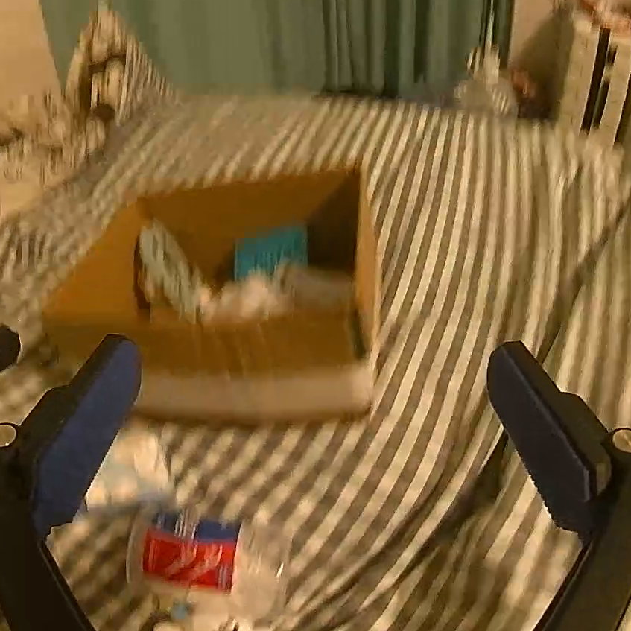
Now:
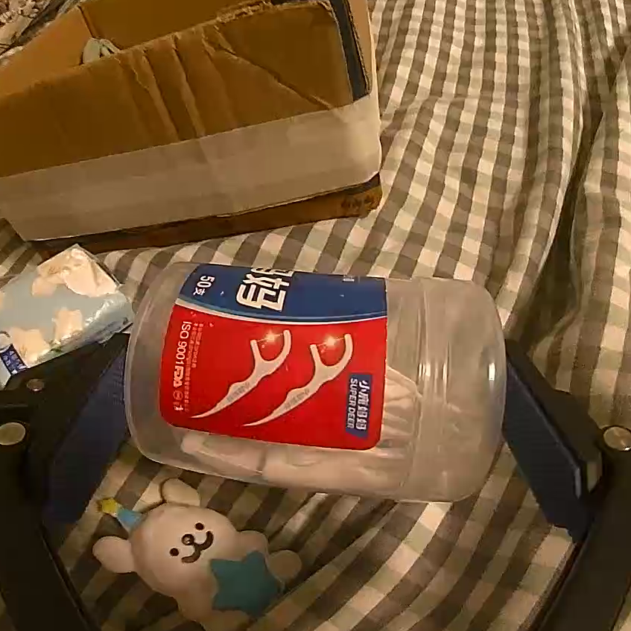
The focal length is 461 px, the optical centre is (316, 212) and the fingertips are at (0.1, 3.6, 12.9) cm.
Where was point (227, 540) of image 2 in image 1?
[248, 629]
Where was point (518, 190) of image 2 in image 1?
[476, 405]
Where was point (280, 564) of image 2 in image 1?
out of view
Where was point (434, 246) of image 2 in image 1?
[406, 449]
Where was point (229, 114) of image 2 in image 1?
[269, 363]
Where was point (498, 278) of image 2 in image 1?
[449, 473]
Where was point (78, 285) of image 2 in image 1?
[142, 466]
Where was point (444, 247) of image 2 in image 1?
[413, 449]
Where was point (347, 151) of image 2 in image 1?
[349, 391]
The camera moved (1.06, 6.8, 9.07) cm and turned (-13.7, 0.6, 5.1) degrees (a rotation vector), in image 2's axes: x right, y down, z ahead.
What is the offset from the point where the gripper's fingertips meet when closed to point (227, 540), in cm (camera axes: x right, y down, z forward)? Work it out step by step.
Same point in image 1: (248, 629)
Lens distortion: too large to triangulate
Depth by eye ≈ 13.9 cm
Right of the camera ≈ -3.3 cm
Down from the camera ≈ 12.4 cm
Offset = (right, down, depth) - fingertips = (-3.3, 12.4, 13.9) - (0.1, 3.6, 12.9) = (-3.4, 8.8, 1.0) cm
Between the fingers? no
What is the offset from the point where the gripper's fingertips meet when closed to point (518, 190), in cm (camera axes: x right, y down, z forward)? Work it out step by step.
Same point in image 1: (476, 405)
Lens distortion: too large to triangulate
Depth by eye ≈ 24.7 cm
Right of the camera ≈ 11.7 cm
Down from the camera ≈ -1.3 cm
Offset = (right, down, depth) - fingertips = (11.7, -1.3, 24.7) - (0.1, 3.6, 12.9) = (11.6, -4.9, 11.8) cm
Between the fingers? no
